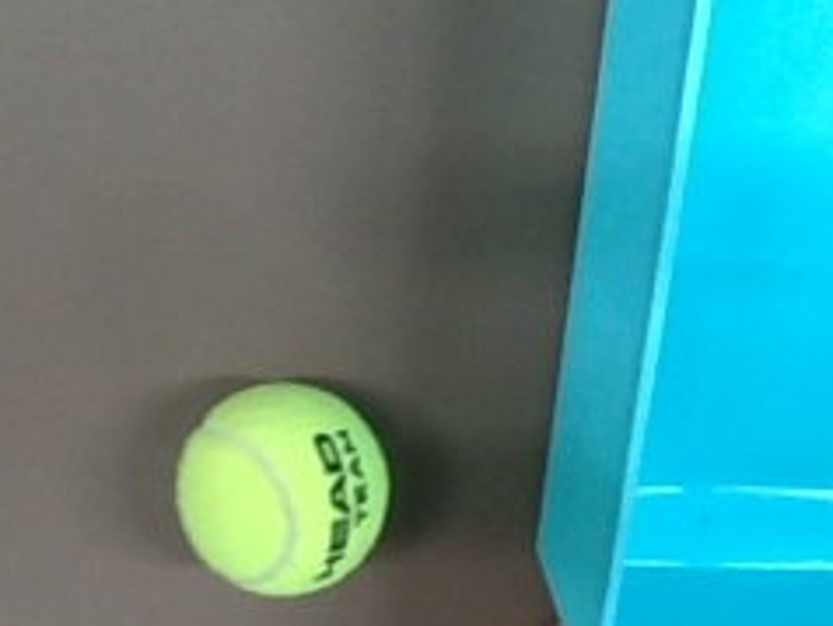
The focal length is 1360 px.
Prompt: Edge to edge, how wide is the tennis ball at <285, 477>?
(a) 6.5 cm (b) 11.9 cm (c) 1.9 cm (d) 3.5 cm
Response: (a) 6.5 cm

